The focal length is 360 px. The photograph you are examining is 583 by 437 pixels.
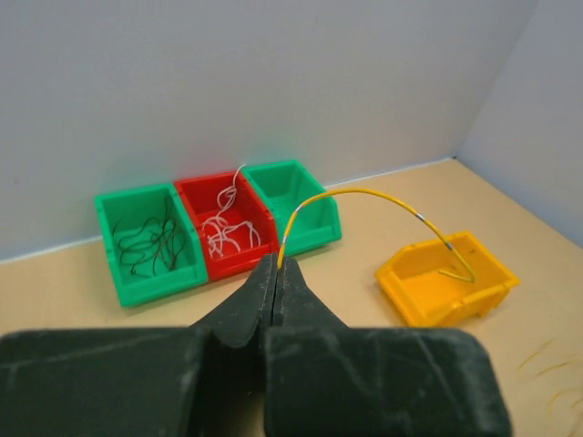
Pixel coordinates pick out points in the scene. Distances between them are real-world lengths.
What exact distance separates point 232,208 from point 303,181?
0.469 feet

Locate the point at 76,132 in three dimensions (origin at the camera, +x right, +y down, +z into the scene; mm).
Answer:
(-291, -122, 473)

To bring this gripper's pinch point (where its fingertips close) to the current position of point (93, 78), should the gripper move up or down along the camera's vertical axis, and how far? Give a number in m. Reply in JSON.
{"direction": "up", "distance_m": 0.197}

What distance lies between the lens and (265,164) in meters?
0.67

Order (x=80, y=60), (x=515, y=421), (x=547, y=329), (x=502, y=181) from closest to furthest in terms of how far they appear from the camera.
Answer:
(x=80, y=60) < (x=515, y=421) < (x=547, y=329) < (x=502, y=181)

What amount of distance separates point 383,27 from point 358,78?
0.09 meters

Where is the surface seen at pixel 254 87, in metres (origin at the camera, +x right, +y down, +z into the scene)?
(-0.062, -0.213, 0.557)

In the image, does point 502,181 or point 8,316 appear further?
point 502,181

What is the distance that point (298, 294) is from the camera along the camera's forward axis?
10.0 centimetres

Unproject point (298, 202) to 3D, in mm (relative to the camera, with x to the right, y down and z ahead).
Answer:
(9, -41, 707)

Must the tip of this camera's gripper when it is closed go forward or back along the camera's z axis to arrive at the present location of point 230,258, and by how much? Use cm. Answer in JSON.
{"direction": "forward", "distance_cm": 38.3}

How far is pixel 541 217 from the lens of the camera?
82.4 centimetres

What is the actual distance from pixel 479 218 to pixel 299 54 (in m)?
0.52

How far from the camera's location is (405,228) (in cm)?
71.2

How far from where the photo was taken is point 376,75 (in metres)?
0.66

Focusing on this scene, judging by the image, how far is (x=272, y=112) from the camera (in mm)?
605

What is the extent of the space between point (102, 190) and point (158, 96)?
0.17m

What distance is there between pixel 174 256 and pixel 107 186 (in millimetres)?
148

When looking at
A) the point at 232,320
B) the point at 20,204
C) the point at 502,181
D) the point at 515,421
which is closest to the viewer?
the point at 232,320

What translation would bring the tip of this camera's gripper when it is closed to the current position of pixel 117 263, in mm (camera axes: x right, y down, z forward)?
(-226, 36, 316)

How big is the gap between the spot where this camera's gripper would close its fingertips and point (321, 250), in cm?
49.0

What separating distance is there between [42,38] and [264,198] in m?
0.35

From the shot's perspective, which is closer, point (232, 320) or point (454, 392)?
point (454, 392)

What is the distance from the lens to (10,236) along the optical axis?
0.52 m

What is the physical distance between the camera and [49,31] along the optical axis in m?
0.39

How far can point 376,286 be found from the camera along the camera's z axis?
0.59 metres

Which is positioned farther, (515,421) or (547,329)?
(547,329)
